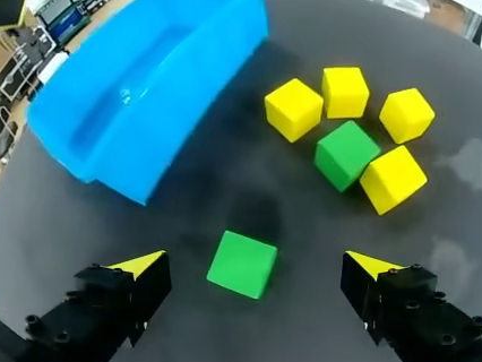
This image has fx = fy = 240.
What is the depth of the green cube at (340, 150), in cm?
14.6
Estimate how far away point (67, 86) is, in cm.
18.1
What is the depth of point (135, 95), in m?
0.119
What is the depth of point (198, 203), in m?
0.162
